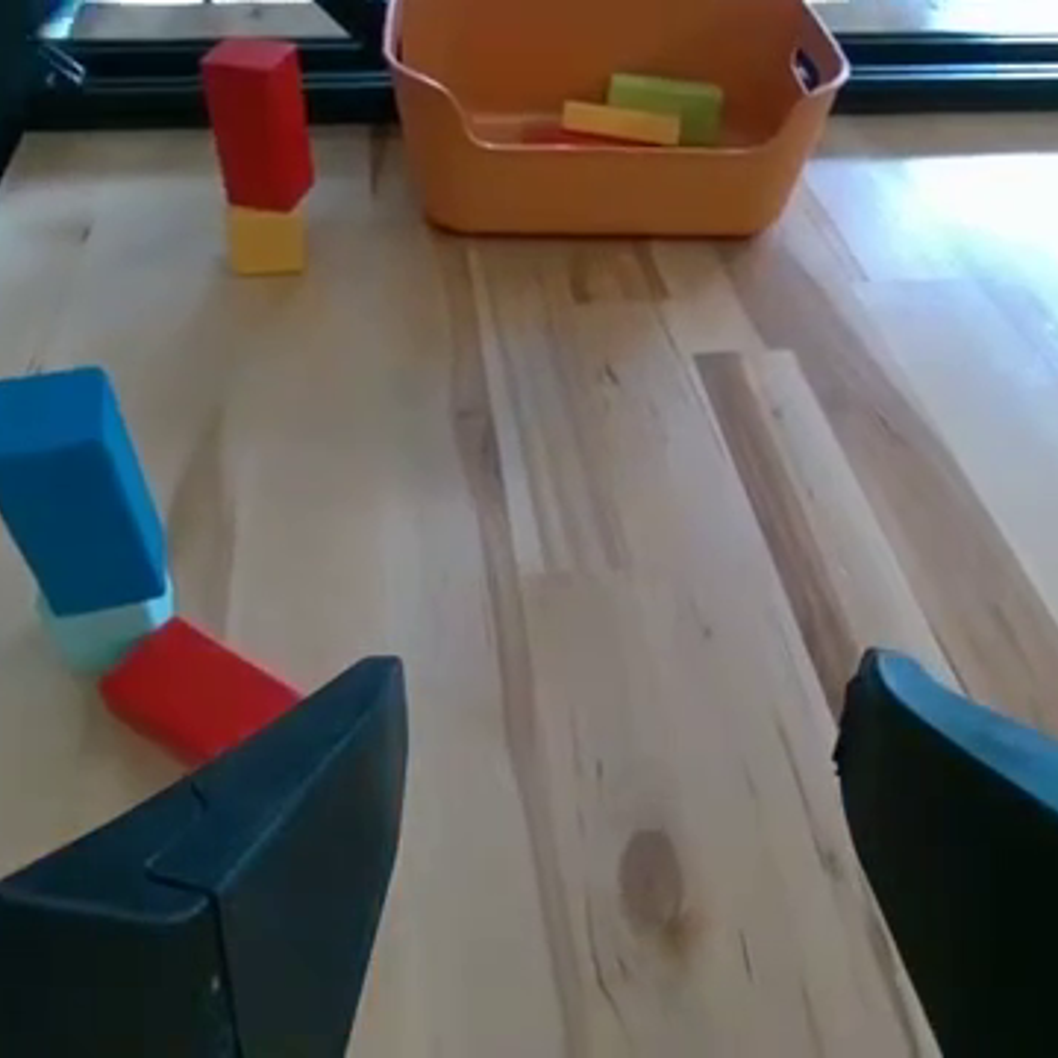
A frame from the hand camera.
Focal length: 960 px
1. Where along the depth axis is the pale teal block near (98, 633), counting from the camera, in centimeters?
roughly 27.1 cm
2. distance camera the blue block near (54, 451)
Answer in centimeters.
roughly 22.3 cm
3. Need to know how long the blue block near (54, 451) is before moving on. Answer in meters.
roughly 0.066 m
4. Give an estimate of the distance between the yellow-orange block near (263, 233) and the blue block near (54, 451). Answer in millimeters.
roughly 224 mm
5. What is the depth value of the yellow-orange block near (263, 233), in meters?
roughly 0.418 m
